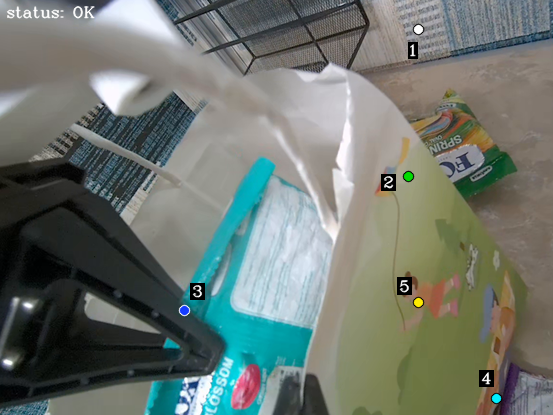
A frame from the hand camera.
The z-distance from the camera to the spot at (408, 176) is 13.5 cm.
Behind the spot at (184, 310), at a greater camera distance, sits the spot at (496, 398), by 10.4 cm.
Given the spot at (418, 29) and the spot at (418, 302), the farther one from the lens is the spot at (418, 29).
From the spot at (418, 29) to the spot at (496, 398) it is 50.6 cm.
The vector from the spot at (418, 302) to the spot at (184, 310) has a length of 10.2 cm.
